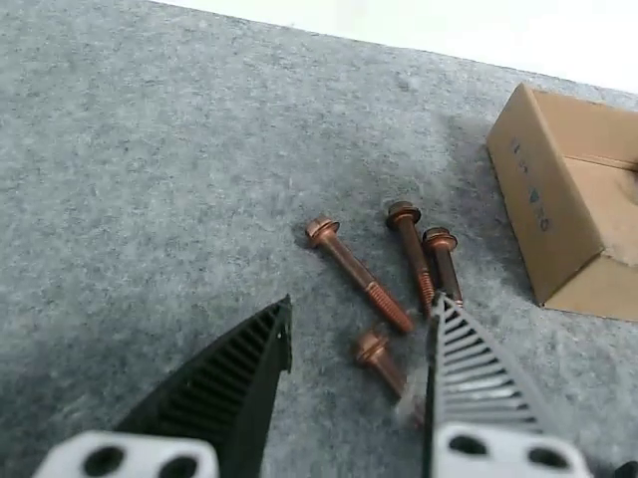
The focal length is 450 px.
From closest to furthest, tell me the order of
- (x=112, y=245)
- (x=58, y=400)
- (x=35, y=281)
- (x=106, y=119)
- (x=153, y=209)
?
(x=58, y=400) < (x=35, y=281) < (x=112, y=245) < (x=153, y=209) < (x=106, y=119)

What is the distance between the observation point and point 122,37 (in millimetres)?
373

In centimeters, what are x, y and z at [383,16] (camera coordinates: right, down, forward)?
(6.1, -21.4, 43.3)

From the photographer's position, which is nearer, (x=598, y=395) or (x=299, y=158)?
(x=598, y=395)

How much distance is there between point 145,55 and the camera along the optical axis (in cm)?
36.0

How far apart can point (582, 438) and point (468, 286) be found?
0.291 ft

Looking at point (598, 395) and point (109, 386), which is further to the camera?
point (598, 395)

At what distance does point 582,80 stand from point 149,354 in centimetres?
51.7

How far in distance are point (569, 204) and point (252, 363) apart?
209 mm

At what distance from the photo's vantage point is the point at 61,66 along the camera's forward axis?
0.331 metres

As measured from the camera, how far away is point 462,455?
0.074m

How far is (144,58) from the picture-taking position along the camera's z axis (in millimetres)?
358

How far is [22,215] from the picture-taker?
0.752ft

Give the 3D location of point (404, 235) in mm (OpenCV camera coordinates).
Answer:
(49, -2, 259)

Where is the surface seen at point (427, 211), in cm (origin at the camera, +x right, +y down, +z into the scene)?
(7.0, -1.8, 29.2)

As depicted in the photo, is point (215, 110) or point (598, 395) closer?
point (598, 395)

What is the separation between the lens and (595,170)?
0.363 m

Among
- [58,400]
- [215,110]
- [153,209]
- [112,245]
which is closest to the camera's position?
[58,400]

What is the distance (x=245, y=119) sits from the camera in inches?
12.82

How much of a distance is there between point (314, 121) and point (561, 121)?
18.7cm

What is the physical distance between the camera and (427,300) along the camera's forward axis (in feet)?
0.766

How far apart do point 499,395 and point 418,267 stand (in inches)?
6.29

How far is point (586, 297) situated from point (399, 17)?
1.050 ft
